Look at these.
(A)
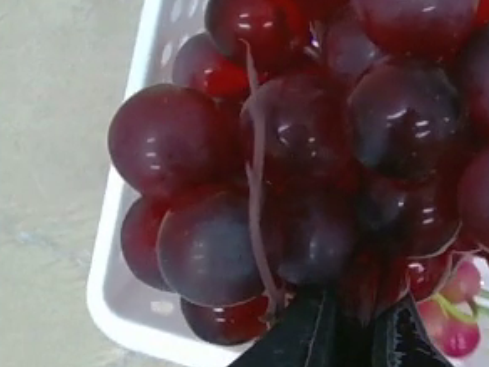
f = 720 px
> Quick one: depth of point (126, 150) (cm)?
13.7cm
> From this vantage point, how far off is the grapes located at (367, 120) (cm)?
11.3cm
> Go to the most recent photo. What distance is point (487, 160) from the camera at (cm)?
11.3cm
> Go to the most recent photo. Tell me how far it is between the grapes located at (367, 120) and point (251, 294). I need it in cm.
3.7cm
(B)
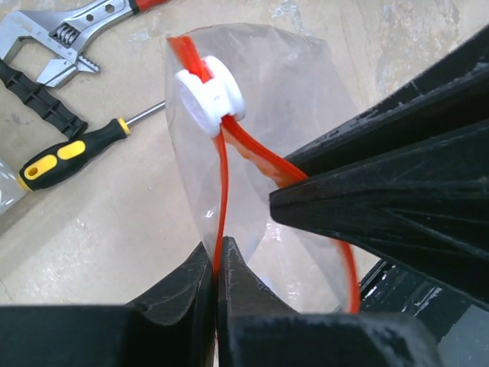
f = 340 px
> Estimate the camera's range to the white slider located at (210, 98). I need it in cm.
7.4cm
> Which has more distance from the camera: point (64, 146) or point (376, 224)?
Point (64, 146)
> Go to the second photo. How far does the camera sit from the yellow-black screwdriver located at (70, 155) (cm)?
29.1cm
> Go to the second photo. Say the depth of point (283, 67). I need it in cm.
36.8cm
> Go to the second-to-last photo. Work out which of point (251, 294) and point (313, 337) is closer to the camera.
Point (313, 337)
